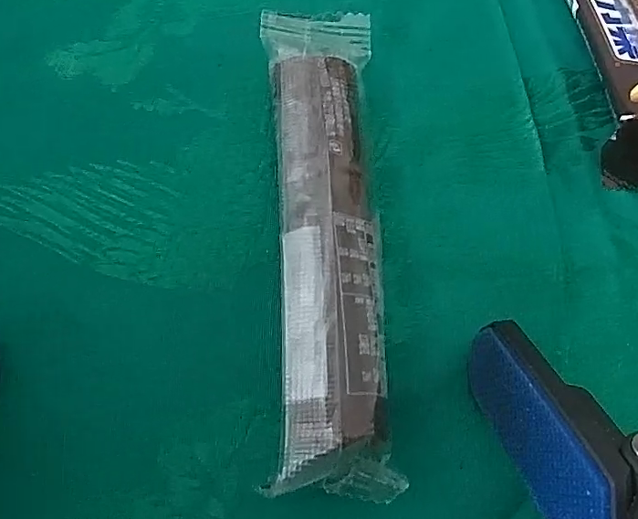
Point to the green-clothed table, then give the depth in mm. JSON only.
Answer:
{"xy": [76, 129], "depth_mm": 132}

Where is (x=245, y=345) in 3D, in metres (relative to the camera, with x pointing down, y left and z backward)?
(0.018, 0.015, -0.117)

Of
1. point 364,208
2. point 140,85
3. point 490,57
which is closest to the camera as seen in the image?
point 364,208

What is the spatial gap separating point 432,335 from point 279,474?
44 millimetres

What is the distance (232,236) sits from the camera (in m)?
0.127

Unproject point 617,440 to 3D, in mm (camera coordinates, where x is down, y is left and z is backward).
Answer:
(30, -48, -78)

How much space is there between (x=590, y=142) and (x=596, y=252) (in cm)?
3.6

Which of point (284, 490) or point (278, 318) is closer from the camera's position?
point (284, 490)

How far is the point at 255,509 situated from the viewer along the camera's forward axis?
104 millimetres

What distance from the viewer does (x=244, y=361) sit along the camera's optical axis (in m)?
0.116

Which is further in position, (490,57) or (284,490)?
(490,57)

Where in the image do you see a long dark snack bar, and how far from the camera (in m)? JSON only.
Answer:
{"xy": [328, 247], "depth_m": 0.110}

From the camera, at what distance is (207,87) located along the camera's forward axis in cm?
14.2

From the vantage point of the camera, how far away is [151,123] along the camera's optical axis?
0.135 m

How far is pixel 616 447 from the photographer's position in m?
0.077

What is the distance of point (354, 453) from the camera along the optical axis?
0.097 metres

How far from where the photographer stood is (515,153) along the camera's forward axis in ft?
0.479

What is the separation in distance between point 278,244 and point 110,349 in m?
0.044

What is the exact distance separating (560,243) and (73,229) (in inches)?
4.74
